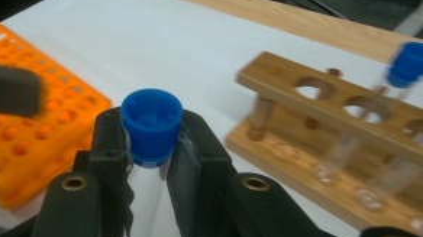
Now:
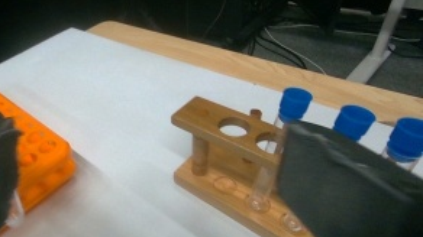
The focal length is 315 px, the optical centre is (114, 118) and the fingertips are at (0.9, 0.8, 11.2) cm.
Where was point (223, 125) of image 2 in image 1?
[298, 85]
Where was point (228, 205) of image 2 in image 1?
[289, 175]
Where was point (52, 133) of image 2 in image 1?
[91, 89]
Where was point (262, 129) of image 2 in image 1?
[352, 92]
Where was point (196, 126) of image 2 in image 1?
[266, 85]
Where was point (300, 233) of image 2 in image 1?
[377, 210]
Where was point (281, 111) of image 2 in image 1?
[393, 72]
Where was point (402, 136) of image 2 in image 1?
out of view
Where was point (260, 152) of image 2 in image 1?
[352, 120]
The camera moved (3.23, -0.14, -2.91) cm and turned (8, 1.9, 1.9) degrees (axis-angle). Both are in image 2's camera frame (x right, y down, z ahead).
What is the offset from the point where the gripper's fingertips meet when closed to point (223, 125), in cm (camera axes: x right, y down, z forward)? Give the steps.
Match in image 1: (298, 85)
Lens distortion: small
With the camera's turn undone = (298, 85) rotated by (-8, -1.9, -1.9) degrees = (283, 124)
Parallax in x = 283 - 223 = 60 px
Pixels from centre = 283 - 114 = 169 px
Depth = (focal length * move right - pixels from centre * move ahead) / parallax = (315 * 3.23 - 169 * (-2.91)) / 60 = (1017.45 - (-491.79)) / 60 = 1509.24 / 60 = 25.2 cm
Right of the camera = (x - centre x) * depth / focal length = (223 - 114) * 25.2 / 315 = 8.7 cm
Down from the camera = (y - centre y) * depth / focal length = (125 - 118) * 25.2 / 315 = 0.6 cm
From the fingertips = (right, down, depth) - fingertips = (8.7, 0.6, 25.2) - (0.9, 0.8, 11.2) = (7.8, -0.2, 14.0) cm
Is that point where the fingertips would close? no
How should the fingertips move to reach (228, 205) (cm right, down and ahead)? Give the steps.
Match in image 1: (289, 175)
Lens distortion: small
With the camera's turn undone = (289, 175) rotated by (-8, -1.9, -1.9) degrees = (284, 215)
Parallax in x = 284 - 228 = 56 px
Pixels from centre = 284 - 114 = 170 px
Depth = (focal length * move right - pixels from centre * move ahead) / parallax = (315 * 3.23 - 170 * (-2.91)) / 56 = (1017.45 - (-494.7)) / 56 = 1512.15 / 56 = 27.0 cm
Right of the camera = (x - centre x) * depth / focal length = (228 - 114) * 27.0 / 315 = 9.8 cm
Down from the camera = (y - centre y) * depth / focal length = (205 - 118) * 27.0 / 315 = 7.5 cm
From the fingertips = (right, down, depth) - fingertips = (9.8, 7.5, 27.0) - (0.9, 0.8, 11.2) = (8.9, 6.7, 15.8) cm
Is that point where the fingertips would close? no
